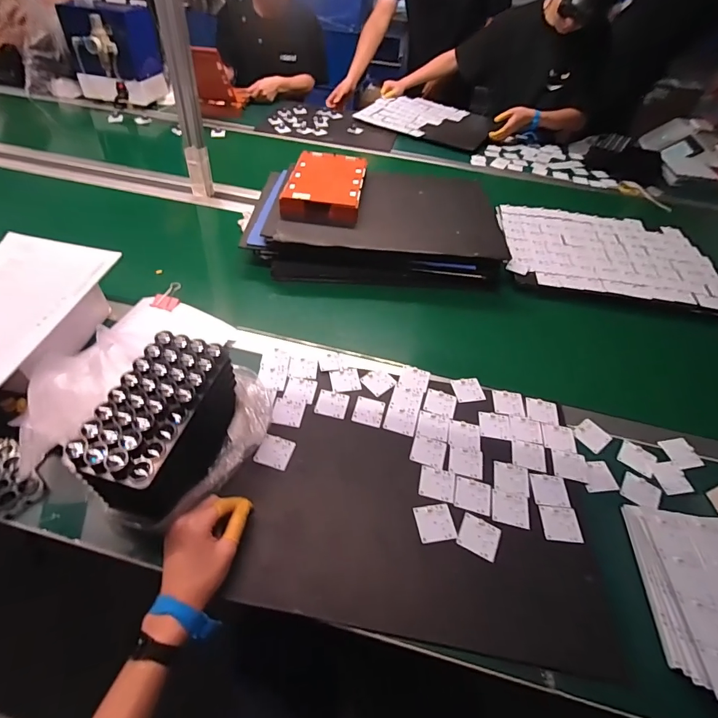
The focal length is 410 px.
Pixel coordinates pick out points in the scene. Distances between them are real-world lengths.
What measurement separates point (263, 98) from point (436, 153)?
2.211 ft

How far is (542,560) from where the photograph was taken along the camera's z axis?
1.710 feet

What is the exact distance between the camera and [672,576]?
48.0 cm

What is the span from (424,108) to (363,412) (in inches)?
54.99

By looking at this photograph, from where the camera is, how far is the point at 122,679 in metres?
0.388

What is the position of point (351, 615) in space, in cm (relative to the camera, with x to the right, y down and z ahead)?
(-0.9, 29.2, 47.5)

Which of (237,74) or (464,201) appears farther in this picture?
(237,74)

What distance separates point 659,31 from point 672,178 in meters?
0.598

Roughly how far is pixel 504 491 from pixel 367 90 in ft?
7.751

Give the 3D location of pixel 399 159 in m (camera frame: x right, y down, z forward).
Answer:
(0.132, -0.659, 1.341)

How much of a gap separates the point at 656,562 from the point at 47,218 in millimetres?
1651

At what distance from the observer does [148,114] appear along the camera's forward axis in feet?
4.382

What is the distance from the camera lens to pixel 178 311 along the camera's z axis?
2.333 ft

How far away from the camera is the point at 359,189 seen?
903 millimetres

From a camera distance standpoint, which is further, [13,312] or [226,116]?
[226,116]

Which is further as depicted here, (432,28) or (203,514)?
(432,28)

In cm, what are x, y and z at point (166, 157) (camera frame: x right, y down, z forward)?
(-67.7, -70.8, 139.4)

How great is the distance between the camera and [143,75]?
1.284 metres

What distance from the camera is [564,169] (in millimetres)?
1334

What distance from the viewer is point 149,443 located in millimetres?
439

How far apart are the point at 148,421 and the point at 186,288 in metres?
1.296

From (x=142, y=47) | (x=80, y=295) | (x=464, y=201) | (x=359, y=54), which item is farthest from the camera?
(x=359, y=54)

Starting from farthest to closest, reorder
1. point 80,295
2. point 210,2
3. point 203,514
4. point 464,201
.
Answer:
1. point 210,2
2. point 464,201
3. point 80,295
4. point 203,514
